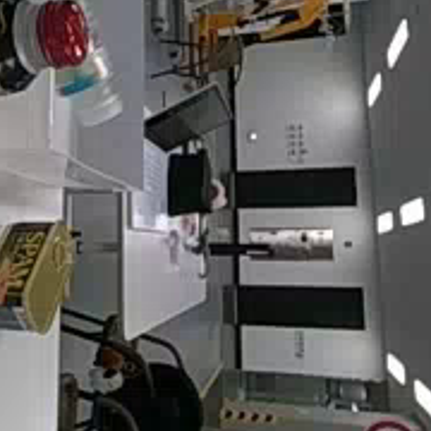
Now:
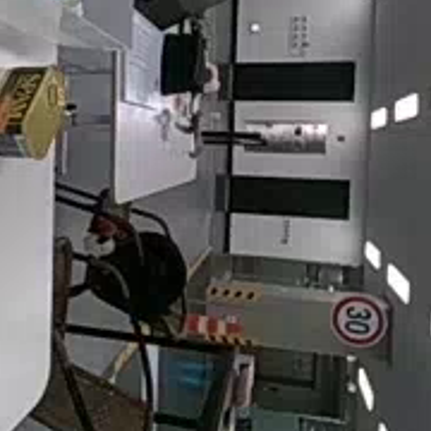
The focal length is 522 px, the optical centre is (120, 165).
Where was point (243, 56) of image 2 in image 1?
[243, 164]
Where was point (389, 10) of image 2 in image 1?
[382, 117]
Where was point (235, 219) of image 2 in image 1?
[246, 331]
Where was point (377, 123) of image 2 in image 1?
[383, 227]
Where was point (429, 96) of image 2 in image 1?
out of view
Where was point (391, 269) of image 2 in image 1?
[418, 385]
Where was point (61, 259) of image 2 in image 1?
[64, 401]
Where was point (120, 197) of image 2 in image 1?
[130, 330]
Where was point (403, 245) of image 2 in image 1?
[429, 359]
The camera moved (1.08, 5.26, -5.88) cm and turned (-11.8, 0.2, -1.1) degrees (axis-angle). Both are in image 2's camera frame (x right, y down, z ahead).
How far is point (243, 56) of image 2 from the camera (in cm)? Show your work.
Match in image 1: (243, 164)
Lens distortion: small
Corrected for the turn = (243, 164) rotated by (11.8, -0.2, 1.1) degrees = (245, 57)
Shift in x = 245 - 243 = 2 px, too small to triangulate
Depth ≈ 871.3 cm
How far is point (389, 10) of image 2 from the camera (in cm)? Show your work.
Match in image 1: (382, 117)
Lens distortion: small
Corrected for the turn = (382, 117) rotated by (11.8, -0.2, 1.1) degrees = (392, 10)
Shift in x = 392 - 389 = 3 px, too small to triangulate
Depth ≈ 760.8 cm
